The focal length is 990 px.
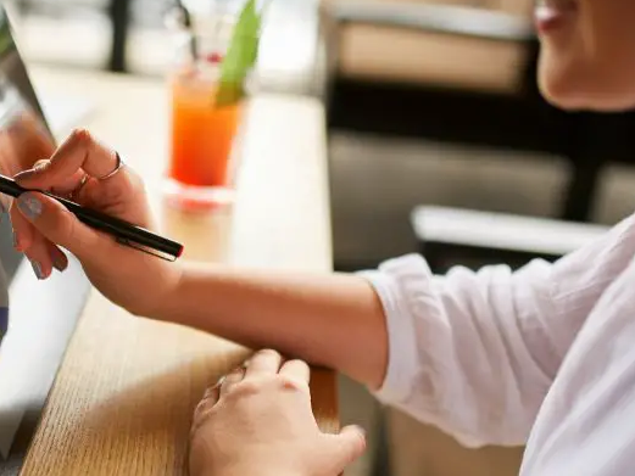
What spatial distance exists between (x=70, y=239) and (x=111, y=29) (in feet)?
8.92

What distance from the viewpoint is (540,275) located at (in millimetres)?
879

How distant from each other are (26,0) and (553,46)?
3549mm

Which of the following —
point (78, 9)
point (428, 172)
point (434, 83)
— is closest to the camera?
point (434, 83)

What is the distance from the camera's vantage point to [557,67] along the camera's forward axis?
623mm

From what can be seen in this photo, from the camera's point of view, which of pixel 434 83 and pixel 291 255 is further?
pixel 434 83

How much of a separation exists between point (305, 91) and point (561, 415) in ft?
9.98

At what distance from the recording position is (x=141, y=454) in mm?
673

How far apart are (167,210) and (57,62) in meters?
2.67

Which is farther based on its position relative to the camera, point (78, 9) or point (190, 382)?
point (78, 9)

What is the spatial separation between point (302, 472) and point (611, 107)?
30 cm

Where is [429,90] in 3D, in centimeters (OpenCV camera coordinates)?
(27, -36, 245)

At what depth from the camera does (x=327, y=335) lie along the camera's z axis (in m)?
0.83

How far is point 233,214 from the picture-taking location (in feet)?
3.59

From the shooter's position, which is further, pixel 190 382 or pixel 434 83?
pixel 434 83

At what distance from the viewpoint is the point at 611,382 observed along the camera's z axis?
66 cm

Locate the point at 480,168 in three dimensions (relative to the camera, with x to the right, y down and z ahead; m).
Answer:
(0.54, -0.23, 3.37)

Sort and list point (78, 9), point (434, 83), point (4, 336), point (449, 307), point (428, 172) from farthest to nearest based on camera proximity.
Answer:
point (78, 9) > point (428, 172) > point (434, 83) > point (449, 307) > point (4, 336)

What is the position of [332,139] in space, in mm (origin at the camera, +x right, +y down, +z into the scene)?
(39, -279, 2823)

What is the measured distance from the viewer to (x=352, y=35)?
2.45m

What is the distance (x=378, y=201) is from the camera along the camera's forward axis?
3.01 meters

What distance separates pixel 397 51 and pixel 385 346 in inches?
67.2

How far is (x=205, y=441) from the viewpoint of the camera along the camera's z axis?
2.15ft
